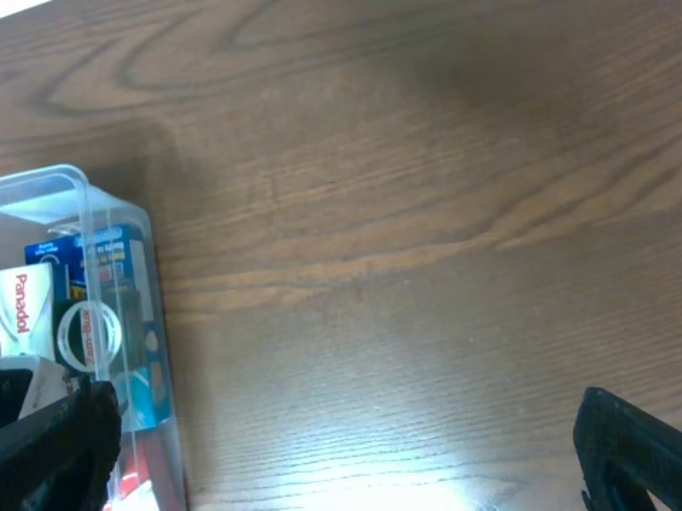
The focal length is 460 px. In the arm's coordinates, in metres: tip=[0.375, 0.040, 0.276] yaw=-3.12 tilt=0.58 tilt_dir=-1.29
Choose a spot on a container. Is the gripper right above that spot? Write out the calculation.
Container: at (12, 212)
Spot straight below the gripper: (406, 341)
Gap right in the picture ≈ -0.325 m
Gap up in the picture ≈ 0.104 m
Picture right, in the arm's axes = (cos(yaw), sin(yaw)) = (cos(-3.12), sin(-3.12)) = (-1.000, -0.022)
Picture up, in the arm's axes = (-sin(yaw), cos(yaw)) = (0.022, -1.000)
Move = gap right × picture right + gap up × picture up = -0.325 × (-1.000, -0.022) + 0.104 × (0.022, -1.000) = (0.327, -0.097) m
Goal = tip + move = (0.375, 0.040) + (0.327, -0.097) = (0.702, -0.057) m
Length of the move = √(0.327² + (-0.097)²) = 0.341 m
Lined up (within 0.02 m)? 0.341 ≥ 0.02, so no
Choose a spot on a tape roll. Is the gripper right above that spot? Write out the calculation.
Tape roll: at (81, 307)
Spot straight below the gripper: (406, 341)
Gap right in the picture ≈ -0.250 m
Gap up in the picture ≈ 0.024 m
Picture right, in the arm's axes = (cos(yaw), sin(yaw)) = (cos(-3.12), sin(-3.12)) = (-1.000, -0.022)
Picture up, in the arm's axes = (-sin(yaw), cos(yaw)) = (0.022, -1.000)
Move = gap right × picture right + gap up × picture up = -0.250 × (-1.000, -0.022) + 0.024 × (0.022, -1.000) = (0.251, -0.019) m
Goal = tip + move = (0.375, 0.040) + (0.251, -0.019) = (0.626, 0.021) m
Length of the move = √(0.251² + (-0.019)²) = 0.252 m
Lined up (within 0.02 m)? 0.252 ≥ 0.02, so no
